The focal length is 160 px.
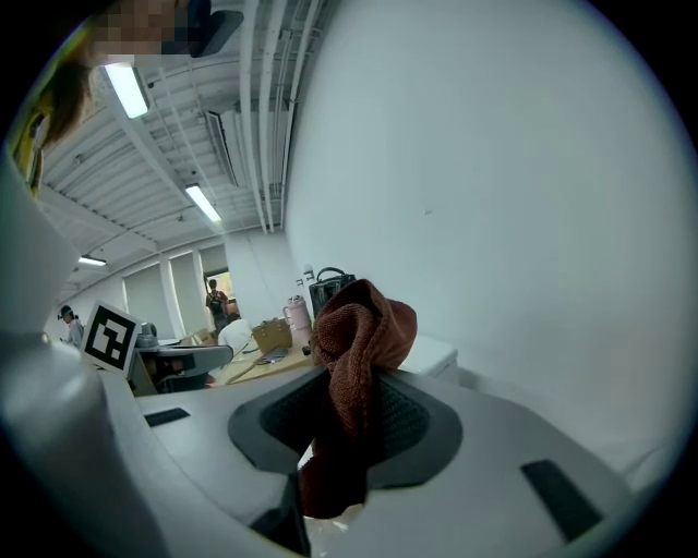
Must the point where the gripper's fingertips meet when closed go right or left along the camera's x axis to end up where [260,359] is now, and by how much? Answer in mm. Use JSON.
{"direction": "left", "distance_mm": 426}

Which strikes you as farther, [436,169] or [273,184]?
[273,184]

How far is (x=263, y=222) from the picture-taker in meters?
3.221

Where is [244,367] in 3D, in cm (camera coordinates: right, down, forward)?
(-47.8, 39.5, 63.4)

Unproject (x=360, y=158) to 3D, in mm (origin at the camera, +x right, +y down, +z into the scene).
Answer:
(49, -529, 609)

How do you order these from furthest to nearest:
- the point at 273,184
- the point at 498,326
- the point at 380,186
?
the point at 273,184 → the point at 380,186 → the point at 498,326

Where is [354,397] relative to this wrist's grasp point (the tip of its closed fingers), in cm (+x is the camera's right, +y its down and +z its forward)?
(1.0, 1.3, -2.3)

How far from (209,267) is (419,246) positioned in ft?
15.036

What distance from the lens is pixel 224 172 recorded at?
1811 millimetres

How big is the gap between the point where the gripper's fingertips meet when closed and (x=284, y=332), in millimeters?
851

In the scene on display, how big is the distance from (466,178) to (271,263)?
398.1cm

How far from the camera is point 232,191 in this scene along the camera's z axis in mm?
2305

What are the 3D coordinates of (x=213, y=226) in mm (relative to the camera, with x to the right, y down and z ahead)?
(-3071, -1266, 3008)

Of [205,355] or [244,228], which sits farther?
[244,228]

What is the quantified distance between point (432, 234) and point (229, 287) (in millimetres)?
4286

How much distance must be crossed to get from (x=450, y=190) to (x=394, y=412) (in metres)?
0.454

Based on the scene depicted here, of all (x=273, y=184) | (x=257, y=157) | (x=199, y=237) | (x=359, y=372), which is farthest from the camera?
(x=199, y=237)

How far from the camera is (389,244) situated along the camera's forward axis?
23.74 inches

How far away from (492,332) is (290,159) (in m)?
2.472

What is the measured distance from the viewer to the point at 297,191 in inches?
69.18

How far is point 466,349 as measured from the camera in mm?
391

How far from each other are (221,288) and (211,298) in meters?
0.460

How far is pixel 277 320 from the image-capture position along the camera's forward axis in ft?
2.799

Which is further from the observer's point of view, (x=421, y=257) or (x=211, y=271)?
(x=211, y=271)

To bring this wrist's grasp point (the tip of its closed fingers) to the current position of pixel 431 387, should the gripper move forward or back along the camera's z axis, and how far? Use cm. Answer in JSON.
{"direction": "back", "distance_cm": 3.9}

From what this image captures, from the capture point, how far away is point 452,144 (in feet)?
0.934

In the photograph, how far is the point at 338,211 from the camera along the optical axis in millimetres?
929
